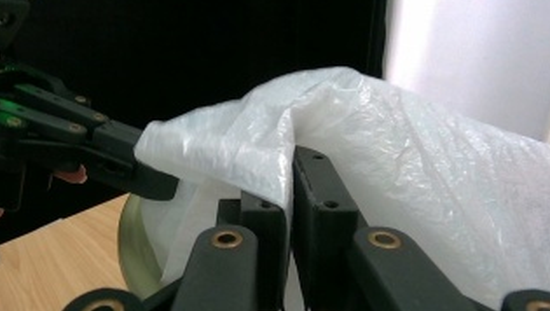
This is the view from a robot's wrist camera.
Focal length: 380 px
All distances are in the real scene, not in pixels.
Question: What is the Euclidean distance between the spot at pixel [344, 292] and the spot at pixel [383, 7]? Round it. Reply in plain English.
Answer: The vector from the spot at pixel [344, 292] to the spot at pixel [383, 7] has a length of 1.62 m.

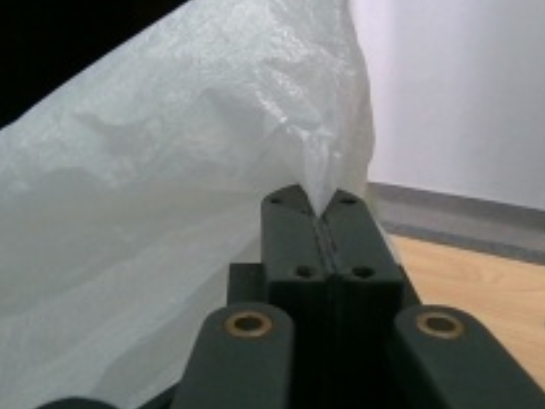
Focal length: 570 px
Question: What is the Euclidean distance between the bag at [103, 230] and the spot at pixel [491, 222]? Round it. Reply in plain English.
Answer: The vector from the bag at [103, 230] to the spot at pixel [491, 222] has a length of 1.91 m.

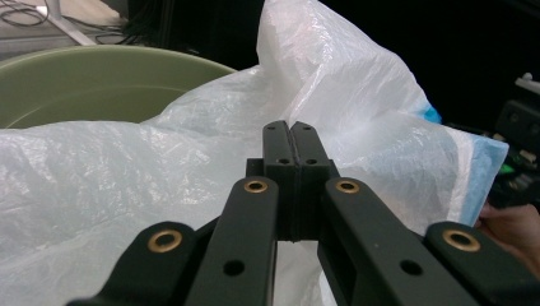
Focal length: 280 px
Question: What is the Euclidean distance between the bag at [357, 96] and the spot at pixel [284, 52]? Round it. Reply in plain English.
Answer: The vector from the bag at [357, 96] to the spot at pixel [284, 52] has a length of 0.05 m.

